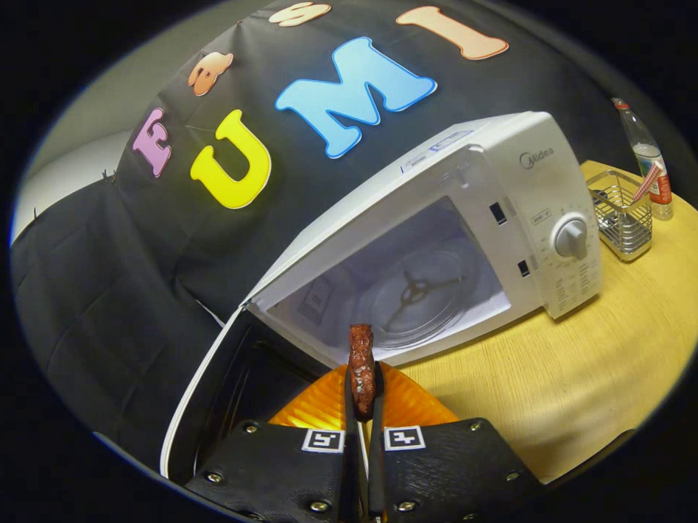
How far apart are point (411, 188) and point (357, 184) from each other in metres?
0.48

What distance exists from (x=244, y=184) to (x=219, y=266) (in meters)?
0.36

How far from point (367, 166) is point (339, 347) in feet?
1.60

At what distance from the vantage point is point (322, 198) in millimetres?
650

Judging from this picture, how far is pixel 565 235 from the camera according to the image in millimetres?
132

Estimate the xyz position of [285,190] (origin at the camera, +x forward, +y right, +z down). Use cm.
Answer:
(65.6, -18.6, -23.7)

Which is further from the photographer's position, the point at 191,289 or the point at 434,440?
the point at 191,289

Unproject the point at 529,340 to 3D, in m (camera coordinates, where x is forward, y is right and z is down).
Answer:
(0.212, 0.212, 0.106)

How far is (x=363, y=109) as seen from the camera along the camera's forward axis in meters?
0.47

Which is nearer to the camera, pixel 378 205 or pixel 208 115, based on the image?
pixel 378 205

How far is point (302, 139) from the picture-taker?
0.57m

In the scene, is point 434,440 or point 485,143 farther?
point 485,143

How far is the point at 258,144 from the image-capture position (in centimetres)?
59.6

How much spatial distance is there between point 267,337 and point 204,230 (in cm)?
68.6

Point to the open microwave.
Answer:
[446, 238]

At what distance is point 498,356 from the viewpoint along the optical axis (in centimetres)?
23.0

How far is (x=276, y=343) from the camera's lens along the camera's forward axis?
0.27m

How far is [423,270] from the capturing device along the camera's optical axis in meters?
0.41
